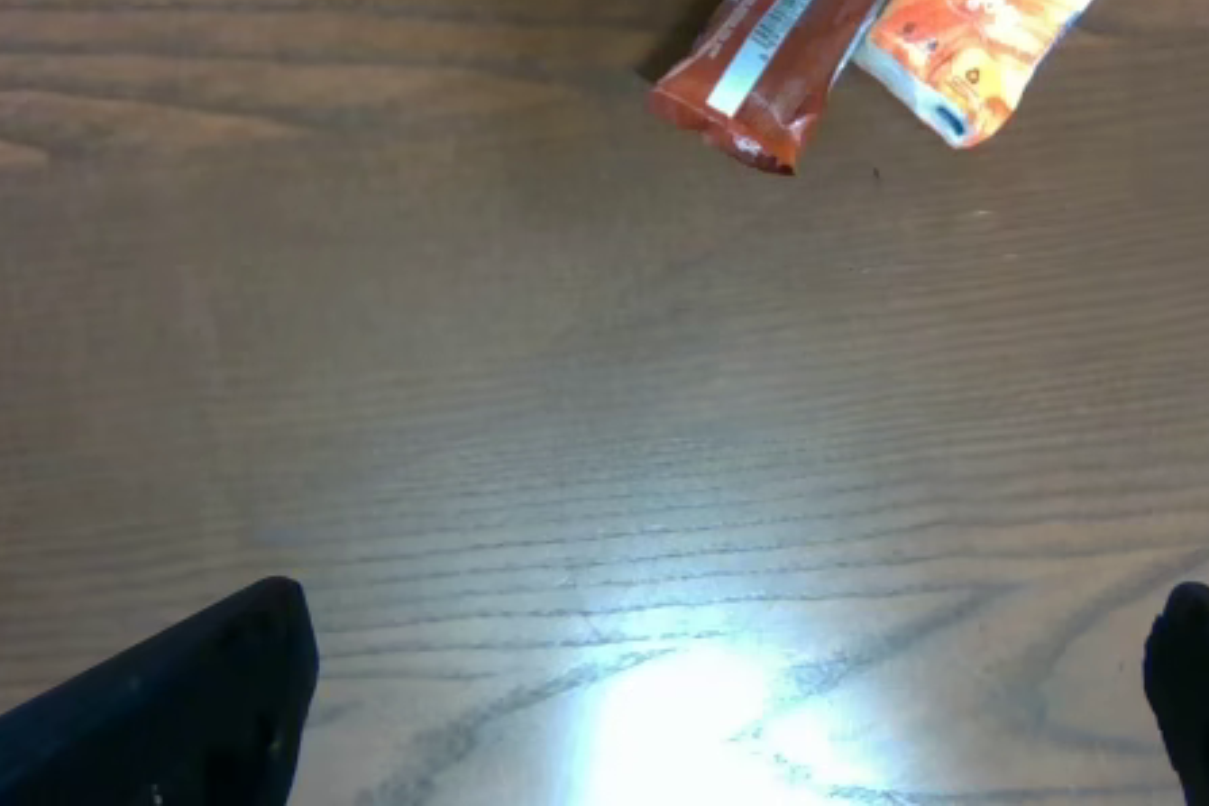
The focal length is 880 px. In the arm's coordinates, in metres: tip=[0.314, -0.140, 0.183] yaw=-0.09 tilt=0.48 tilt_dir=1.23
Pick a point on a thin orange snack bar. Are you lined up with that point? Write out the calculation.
Thin orange snack bar: pixel (747, 87)
Where the gripper would land: (645, 430)
Offset right in the picture ≈ 0.028 m
Offset up in the picture ≈ 0.105 m
Picture right, in the arm's axes = (cos(yaw), sin(yaw)) = (cos(-0.09), sin(-0.09)) = (0.996, -0.090)
Picture up, in the arm's axes = (-sin(yaw), cos(yaw)) = (0.090, 0.996)
Move = offset right × picture right + offset up × picture up = 0.028 × (0.996, -0.090) + 0.105 × (0.090, 0.996) = (0.037, 0.102) m
New position = tip + move = (0.314, -0.140) + (0.037, 0.102) = (0.351, -0.038) m
Distance to move = √(0.037² + 0.102²) = 0.109 m
Lined up (within 0.02 m)? 0.109 ≥ 0.02, so no
